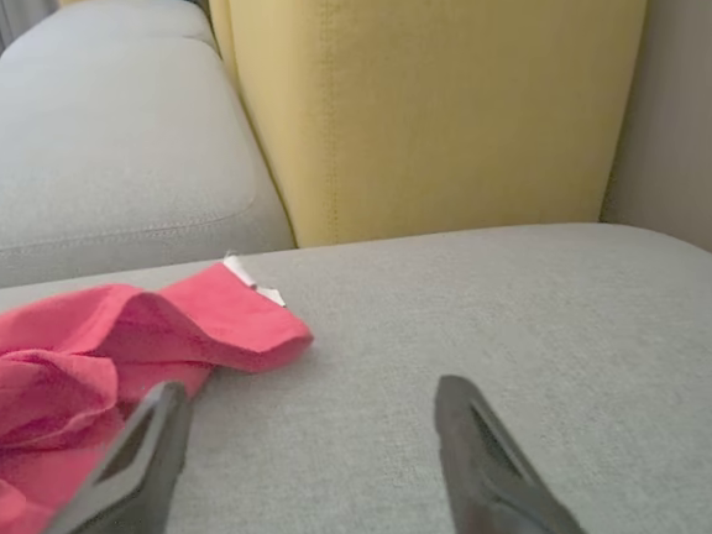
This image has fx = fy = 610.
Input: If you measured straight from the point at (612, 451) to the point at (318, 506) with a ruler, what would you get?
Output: 5.3 inches
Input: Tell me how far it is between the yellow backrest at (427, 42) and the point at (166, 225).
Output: 11.7 inches
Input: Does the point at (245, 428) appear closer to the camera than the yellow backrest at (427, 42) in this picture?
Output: Yep
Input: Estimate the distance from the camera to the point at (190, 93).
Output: 39.5 inches
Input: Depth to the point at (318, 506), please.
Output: 9.4 inches
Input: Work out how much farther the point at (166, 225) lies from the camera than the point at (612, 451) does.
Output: 13.4 inches
